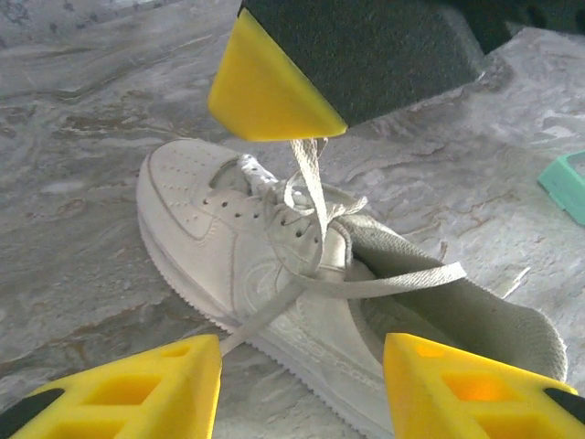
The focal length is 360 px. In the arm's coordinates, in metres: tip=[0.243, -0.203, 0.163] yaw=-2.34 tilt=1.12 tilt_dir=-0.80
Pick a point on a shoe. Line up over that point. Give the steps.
Shoe: at (315, 343)
Going straight down, the gripper lands at: (287, 438)
Offset right in the image ≈ 0.011 m
Offset up in the image ≈ 0.030 m
Image right, in the arm's axes = (cos(yaw), sin(yaw)) = (cos(-2.34), sin(-2.34)) = (-0.696, -0.718)
Image up, in the arm's axes = (-sin(yaw), cos(yaw)) = (0.718, -0.696)
Move = offset right * image right + offset up * image up = 0.011 * (-0.696, -0.718) + 0.030 * (0.718, -0.696) = (0.014, -0.029) m
New position = tip + move = (0.243, -0.203) + (0.014, -0.029) = (0.257, -0.232) m
Length of the move = sqrt(0.014^2 + (-0.029)^2) = 0.032 m
Lined up already (within 0.02 m)? 0.032 >= 0.02, so no
